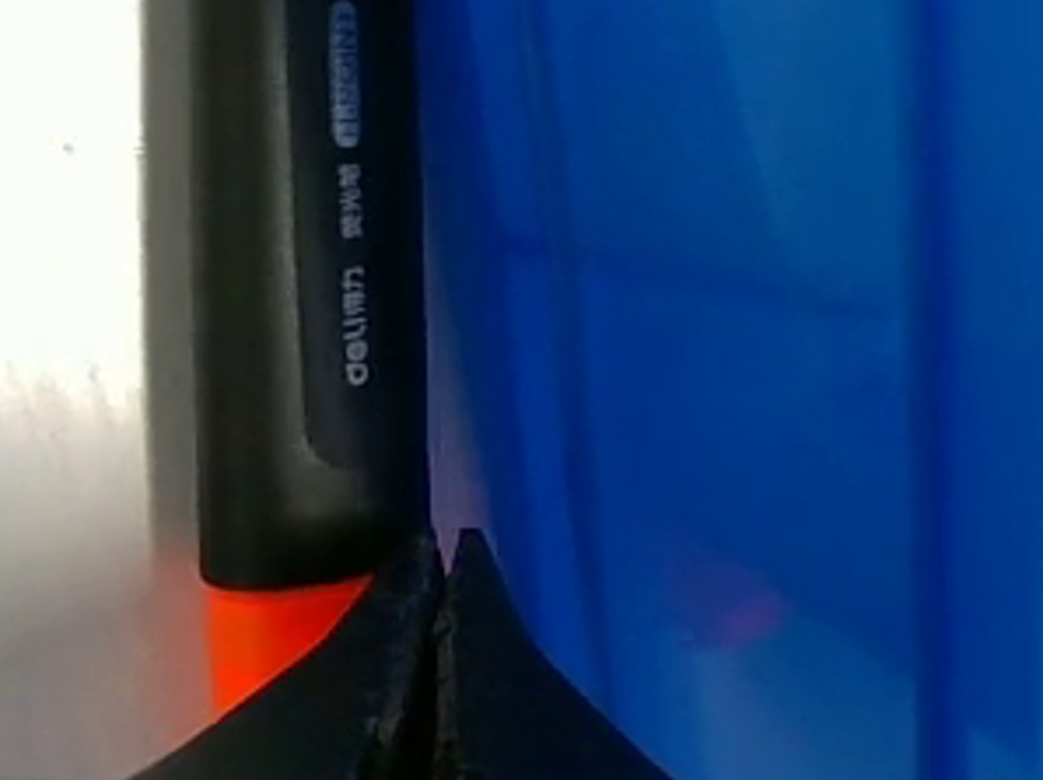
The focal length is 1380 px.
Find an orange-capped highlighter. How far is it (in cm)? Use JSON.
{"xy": [306, 299], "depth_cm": 13.9}
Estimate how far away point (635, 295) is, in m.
0.132
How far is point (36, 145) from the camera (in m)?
0.133
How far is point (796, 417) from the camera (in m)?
0.115
